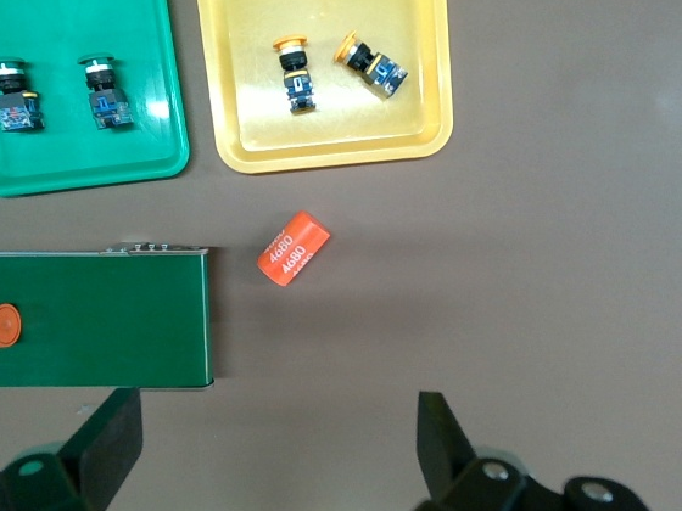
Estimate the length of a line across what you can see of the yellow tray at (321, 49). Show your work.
Actual size ≈ 26.8 cm
Edge pixels: (204, 57), (450, 41)
Apparent size = √((450 - 204)² + (57 - 41)²) = 247 px
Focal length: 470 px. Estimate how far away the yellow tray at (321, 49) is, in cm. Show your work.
Distance = focal length · actual size / apparent size = 470 · 26.8 / 247 = 51.0 cm
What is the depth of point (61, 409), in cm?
59.9
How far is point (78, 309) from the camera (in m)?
0.509
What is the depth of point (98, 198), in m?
0.559
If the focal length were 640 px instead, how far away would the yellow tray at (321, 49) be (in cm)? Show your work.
Distance = focal length · actual size / apparent size = 640 · 26.8 / 247 = 69.4 cm
